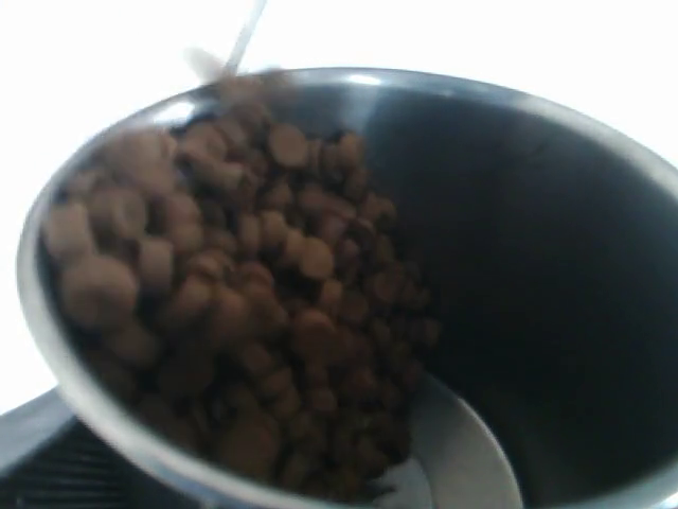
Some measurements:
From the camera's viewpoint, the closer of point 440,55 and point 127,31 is point 127,31.
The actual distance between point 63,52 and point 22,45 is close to 30 millimetres.
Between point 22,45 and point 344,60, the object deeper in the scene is point 344,60.
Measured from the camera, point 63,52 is 319 millimetres away.
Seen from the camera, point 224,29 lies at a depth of 477 millimetres.
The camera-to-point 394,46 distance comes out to 476 millimetres.
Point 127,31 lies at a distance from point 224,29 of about 129 millimetres.
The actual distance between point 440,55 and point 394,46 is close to 42 millimetres.
